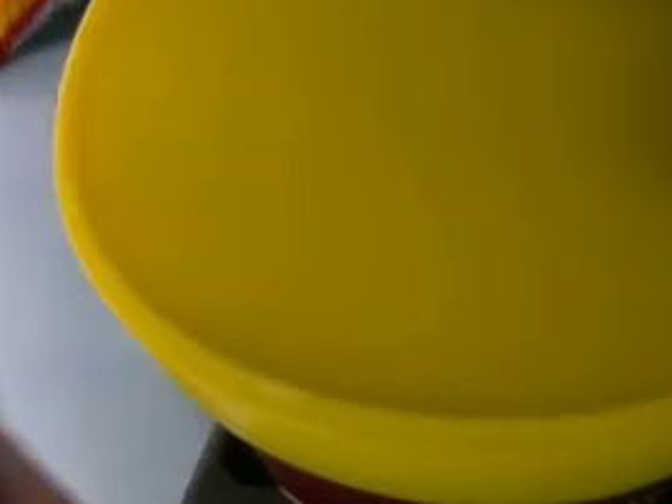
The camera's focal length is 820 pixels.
depth reading for point x=171, y=440 = 0.332 metres.
lens-to-point x=33, y=367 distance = 0.359 metres.
depth of point x=58, y=437 = 0.337 metres.
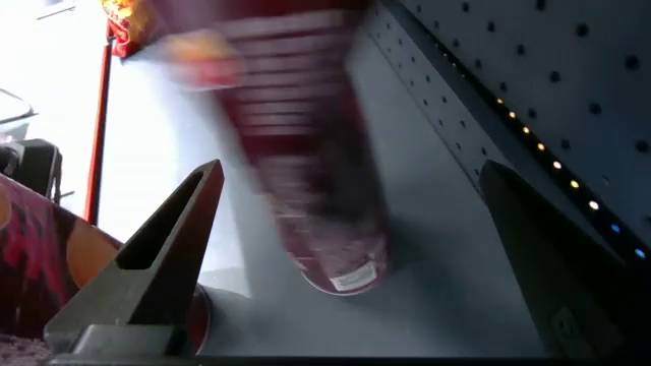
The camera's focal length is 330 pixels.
depth reading for point x=320, y=312 = 0.220 metres.
lens-to-point x=31, y=282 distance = 0.119 metres.
depth of point x=465, y=189 = 0.243 metres.
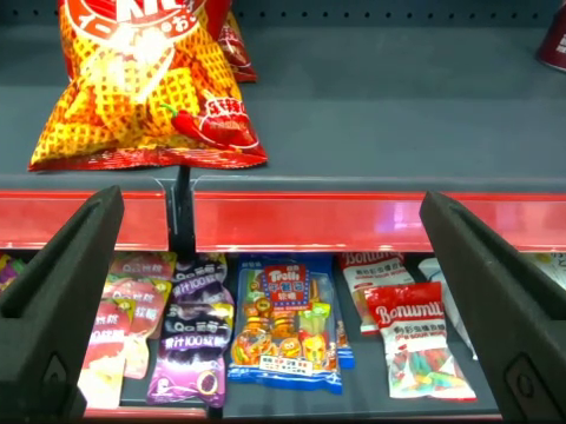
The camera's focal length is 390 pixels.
depth reading for point x=197, y=38 = 0.229 metres.
lens-to-point x=235, y=151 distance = 0.247 metres.
depth of point x=137, y=37 = 0.214 metres.
